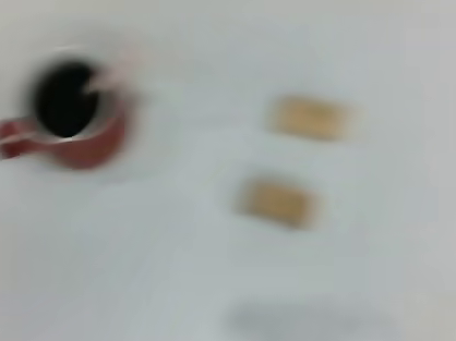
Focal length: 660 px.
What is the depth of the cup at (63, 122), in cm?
57.8
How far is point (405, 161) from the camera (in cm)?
58.7
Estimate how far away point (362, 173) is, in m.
0.59
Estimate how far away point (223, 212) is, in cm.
58.8
